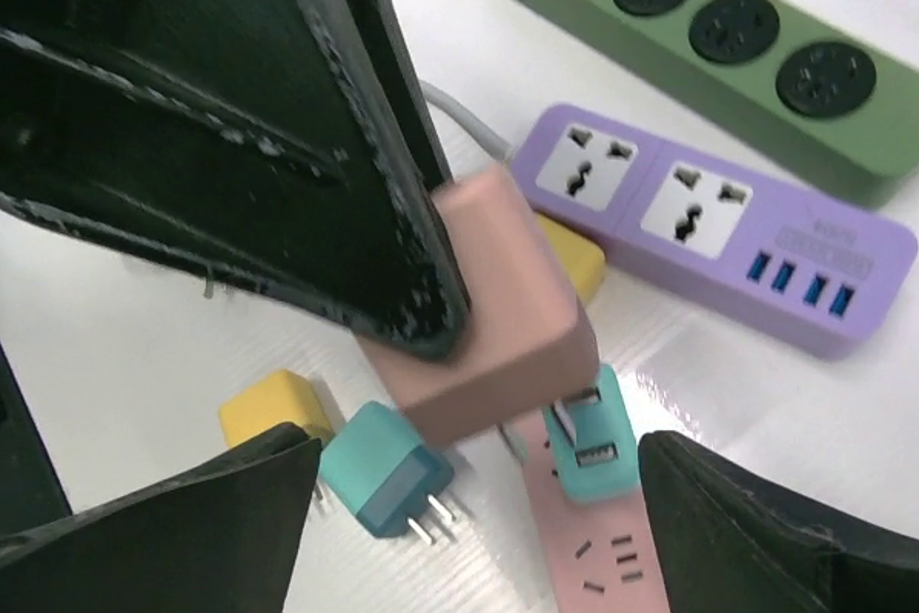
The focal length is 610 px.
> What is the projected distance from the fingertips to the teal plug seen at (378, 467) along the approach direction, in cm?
4.5cm
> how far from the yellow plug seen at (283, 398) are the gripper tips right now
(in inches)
5.8in
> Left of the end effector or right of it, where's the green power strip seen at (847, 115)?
right
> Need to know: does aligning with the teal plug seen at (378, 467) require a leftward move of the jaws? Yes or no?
yes
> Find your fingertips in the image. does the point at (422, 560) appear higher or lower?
lower
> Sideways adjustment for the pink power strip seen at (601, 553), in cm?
4.4cm right
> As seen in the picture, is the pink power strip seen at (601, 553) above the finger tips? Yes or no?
no
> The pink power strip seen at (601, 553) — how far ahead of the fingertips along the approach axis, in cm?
0.6cm
